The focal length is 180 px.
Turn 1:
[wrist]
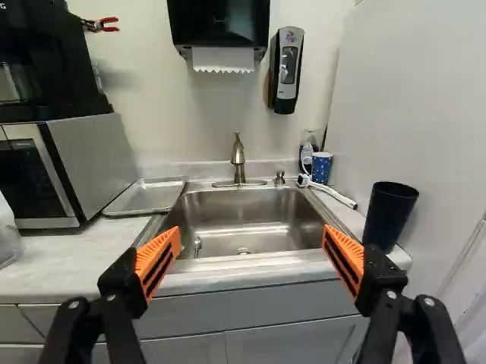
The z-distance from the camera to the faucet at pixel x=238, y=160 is 23.7 inches.
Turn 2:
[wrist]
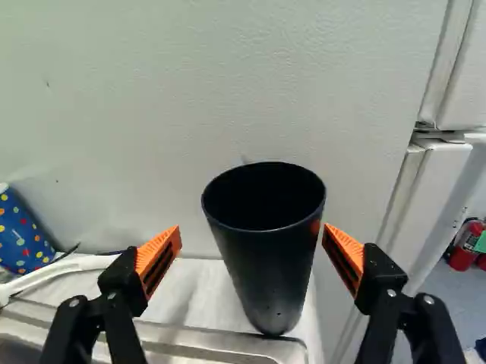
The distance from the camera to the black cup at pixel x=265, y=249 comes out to 4.2 inches.
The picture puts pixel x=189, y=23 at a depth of 5.5 inches.
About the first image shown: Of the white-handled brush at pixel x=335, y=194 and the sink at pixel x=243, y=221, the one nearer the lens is the white-handled brush.
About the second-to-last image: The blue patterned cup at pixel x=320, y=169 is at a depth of 31.5 inches.
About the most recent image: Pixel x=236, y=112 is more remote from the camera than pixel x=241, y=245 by 2.5 inches.
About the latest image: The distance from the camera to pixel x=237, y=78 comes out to 6.1 inches.
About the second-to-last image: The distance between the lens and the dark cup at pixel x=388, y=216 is 16.1 inches.
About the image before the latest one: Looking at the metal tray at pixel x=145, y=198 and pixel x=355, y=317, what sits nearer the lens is pixel x=355, y=317.
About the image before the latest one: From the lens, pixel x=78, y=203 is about 20.9 inches away.
